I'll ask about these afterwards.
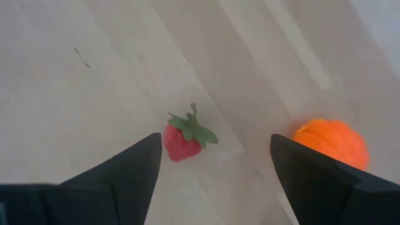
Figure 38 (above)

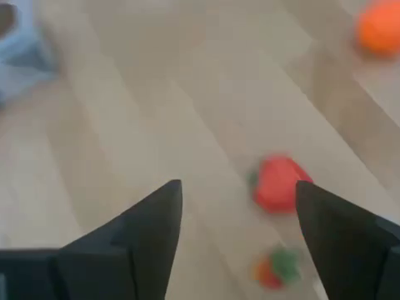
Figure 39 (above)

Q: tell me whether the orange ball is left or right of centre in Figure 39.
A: right
